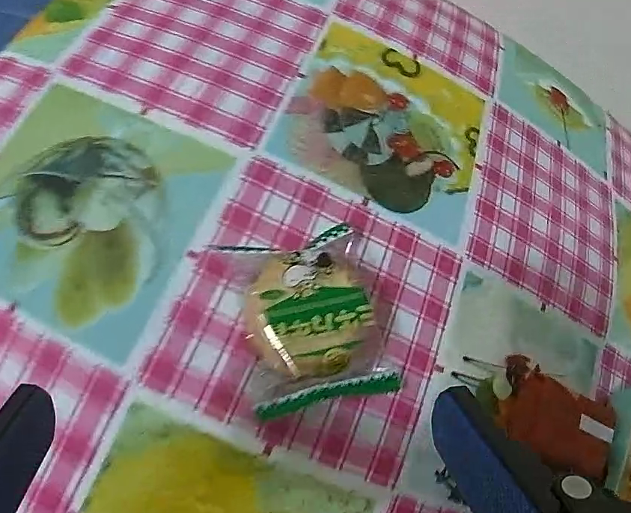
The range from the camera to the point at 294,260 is 19 cm.
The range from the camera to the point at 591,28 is 29 cm.
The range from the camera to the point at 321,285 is 19 cm.
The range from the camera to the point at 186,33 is 24 cm.
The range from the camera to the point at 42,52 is 21 cm.
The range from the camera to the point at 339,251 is 22 cm.
